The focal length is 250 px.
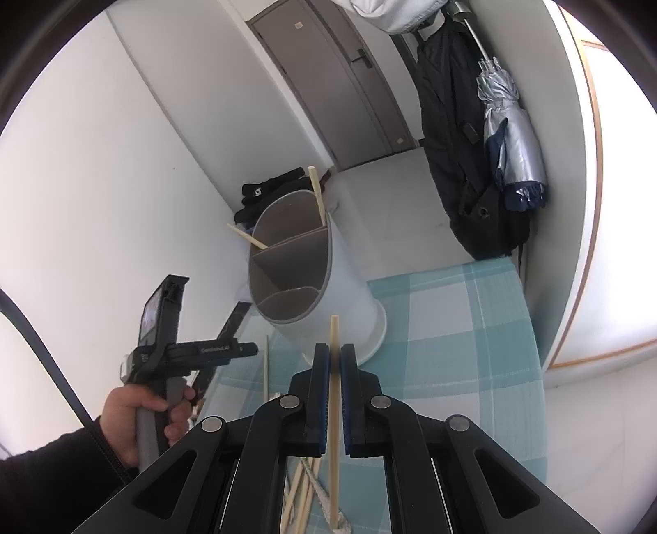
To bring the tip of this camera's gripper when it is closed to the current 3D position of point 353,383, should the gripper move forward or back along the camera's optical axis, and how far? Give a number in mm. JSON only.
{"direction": "back", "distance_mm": 45}

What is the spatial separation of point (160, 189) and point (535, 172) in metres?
1.335

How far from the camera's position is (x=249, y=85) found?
1.499m

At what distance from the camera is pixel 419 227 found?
1159 millimetres

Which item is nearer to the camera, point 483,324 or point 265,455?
point 265,455

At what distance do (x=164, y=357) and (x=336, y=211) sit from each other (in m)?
1.651

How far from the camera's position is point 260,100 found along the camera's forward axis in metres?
1.615

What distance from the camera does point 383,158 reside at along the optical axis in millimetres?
2246

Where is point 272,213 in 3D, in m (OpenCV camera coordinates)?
(-0.073, -0.081, 0.273)

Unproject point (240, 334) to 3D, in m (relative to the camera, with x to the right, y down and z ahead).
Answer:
(-0.174, 0.089, 0.435)

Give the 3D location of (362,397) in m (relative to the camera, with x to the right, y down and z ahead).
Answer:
(0.009, 0.037, 0.078)

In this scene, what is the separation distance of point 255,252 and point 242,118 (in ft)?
5.787

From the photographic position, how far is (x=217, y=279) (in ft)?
3.932

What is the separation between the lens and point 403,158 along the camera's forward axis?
2014 mm

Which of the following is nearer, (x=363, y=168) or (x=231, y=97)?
(x=231, y=97)

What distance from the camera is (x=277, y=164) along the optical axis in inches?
69.56

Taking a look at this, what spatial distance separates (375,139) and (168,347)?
2.494 meters

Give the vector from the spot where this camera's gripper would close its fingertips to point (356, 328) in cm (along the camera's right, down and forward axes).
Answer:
(1.9, 0.7, 12.3)

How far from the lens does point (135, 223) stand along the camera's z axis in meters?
0.822

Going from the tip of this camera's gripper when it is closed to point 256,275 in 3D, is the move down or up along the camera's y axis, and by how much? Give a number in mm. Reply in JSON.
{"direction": "up", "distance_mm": 48}

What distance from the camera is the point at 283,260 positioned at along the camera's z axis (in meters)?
0.265

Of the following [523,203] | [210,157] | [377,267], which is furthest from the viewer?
[210,157]

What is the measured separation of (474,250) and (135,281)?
117.3cm

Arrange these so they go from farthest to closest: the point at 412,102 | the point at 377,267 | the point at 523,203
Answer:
the point at 412,102 → the point at 377,267 → the point at 523,203

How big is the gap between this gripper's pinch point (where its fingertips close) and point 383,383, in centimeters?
14.5

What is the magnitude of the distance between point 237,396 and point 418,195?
4.678 feet

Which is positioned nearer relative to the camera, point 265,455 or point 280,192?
point 265,455
